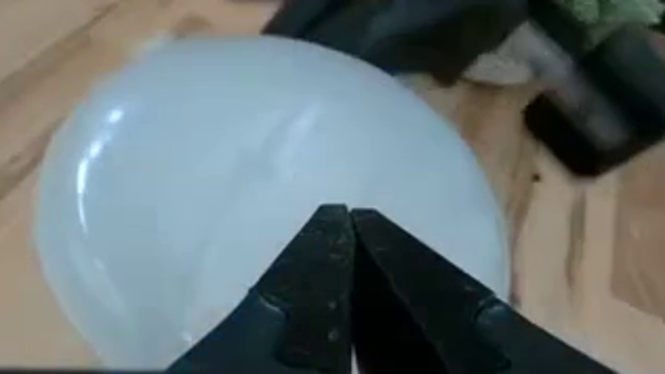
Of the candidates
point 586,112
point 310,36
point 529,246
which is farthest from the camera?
point 529,246

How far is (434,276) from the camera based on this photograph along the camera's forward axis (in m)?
0.08

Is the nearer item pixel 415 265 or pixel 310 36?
pixel 415 265

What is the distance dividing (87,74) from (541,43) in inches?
10.66

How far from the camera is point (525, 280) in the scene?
1.225ft

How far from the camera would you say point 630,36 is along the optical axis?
202 millimetres

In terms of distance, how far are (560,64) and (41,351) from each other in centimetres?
22.0

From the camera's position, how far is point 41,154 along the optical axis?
33.7 centimetres

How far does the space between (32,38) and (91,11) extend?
0.05 m

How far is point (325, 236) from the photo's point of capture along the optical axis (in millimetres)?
93

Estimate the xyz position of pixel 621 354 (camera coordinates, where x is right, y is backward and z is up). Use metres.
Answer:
(0.140, -0.358, -0.081)

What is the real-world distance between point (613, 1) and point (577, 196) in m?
0.12

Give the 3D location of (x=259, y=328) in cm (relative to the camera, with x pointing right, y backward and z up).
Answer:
(-0.7, -6.7, -1.4)

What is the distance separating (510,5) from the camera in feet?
0.63

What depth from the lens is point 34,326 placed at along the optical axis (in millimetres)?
275

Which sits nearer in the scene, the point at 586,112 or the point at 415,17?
the point at 415,17

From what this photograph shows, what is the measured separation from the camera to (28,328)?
0.27m

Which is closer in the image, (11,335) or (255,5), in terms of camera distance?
(11,335)

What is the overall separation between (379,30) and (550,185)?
27.3 centimetres

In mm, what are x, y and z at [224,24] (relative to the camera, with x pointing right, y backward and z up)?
(-76, -462, 113)

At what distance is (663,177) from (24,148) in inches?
15.88

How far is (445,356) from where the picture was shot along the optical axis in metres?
0.06

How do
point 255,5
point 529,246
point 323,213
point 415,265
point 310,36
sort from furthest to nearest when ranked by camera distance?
point 255,5, point 529,246, point 310,36, point 323,213, point 415,265
